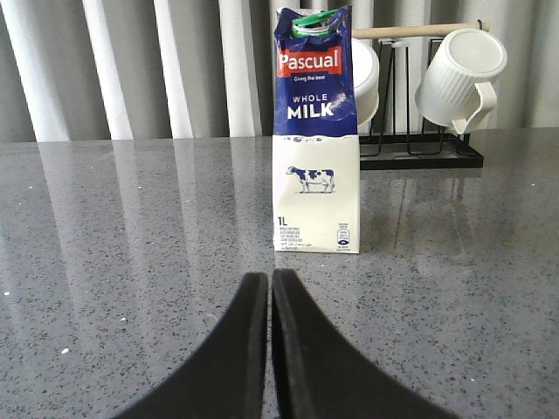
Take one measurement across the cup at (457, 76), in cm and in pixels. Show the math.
Physical span ≈ 8.6 cm
Opposite edges: (430, 62), (495, 95)
Span in the image = √((495 − 430)² + (95 − 62)²) = 73 px
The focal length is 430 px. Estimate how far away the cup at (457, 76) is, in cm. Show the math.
Depth = focal length × physical span ÷ span in the image = 430 × 8.6 ÷ 73 = 50.7 cm
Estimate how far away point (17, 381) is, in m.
0.261
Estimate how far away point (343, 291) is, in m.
0.326
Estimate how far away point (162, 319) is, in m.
0.307
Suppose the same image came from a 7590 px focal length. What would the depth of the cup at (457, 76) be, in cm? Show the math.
Depth = focal length × physical span ÷ span in the image = 7590 × 8.6 ÷ 73 = 894.2 cm
